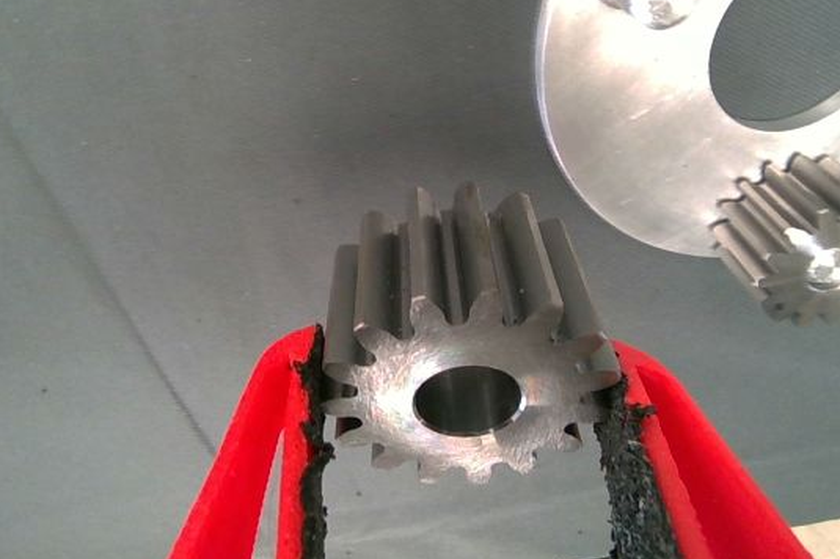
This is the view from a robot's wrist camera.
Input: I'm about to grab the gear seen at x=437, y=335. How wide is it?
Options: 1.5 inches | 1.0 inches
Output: 1.5 inches
